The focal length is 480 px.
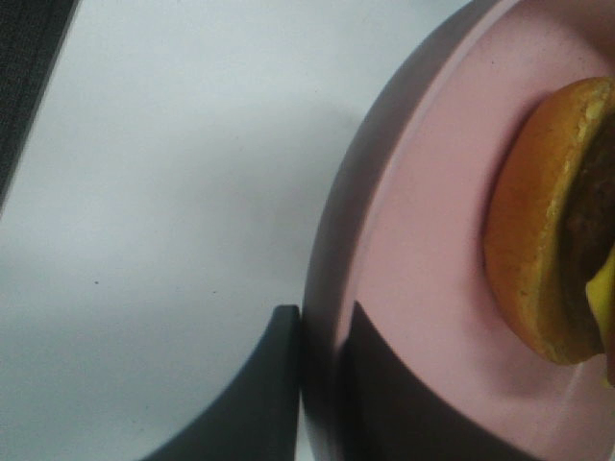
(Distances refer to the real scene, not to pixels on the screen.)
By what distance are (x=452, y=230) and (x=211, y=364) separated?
17.1 centimetres

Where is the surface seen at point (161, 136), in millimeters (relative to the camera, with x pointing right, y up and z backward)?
(-70, 37, -230)

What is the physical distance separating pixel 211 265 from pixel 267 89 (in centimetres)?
9.9

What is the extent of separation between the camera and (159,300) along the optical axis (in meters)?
0.24

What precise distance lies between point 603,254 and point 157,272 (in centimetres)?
19.0

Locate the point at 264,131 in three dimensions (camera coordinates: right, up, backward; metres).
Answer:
(-0.023, 0.045, -0.262)

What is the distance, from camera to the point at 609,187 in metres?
0.14

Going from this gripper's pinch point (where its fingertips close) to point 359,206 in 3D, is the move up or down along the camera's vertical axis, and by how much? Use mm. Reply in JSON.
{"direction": "up", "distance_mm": 33}

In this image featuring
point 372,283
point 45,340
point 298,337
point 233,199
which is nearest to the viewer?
point 298,337

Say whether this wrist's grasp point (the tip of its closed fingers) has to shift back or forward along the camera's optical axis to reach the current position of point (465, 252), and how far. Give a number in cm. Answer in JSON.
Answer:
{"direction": "forward", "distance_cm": 3.8}

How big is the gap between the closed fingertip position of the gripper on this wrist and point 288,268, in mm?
168

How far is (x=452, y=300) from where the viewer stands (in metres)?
0.15

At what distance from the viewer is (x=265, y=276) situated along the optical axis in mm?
280

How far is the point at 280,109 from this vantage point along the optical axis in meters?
0.27

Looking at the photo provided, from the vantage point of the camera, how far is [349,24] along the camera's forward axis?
0.928ft

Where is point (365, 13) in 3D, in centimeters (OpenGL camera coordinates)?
(3.5, 11.9, -28.9)

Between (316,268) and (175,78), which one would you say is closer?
(316,268)

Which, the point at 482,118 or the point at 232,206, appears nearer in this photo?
the point at 482,118

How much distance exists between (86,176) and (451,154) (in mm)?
158

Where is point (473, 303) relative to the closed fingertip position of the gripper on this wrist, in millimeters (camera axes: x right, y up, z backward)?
(55, 1, -41)

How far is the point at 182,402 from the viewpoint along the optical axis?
0.26m

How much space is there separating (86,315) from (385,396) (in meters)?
0.19

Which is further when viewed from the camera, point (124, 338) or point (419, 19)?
point (419, 19)

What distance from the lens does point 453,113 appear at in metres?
0.14

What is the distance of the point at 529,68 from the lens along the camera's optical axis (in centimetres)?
14.7

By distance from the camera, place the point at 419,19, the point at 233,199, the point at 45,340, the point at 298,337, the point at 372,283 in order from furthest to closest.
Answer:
the point at 419,19
the point at 233,199
the point at 45,340
the point at 372,283
the point at 298,337

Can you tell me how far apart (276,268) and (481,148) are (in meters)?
0.16
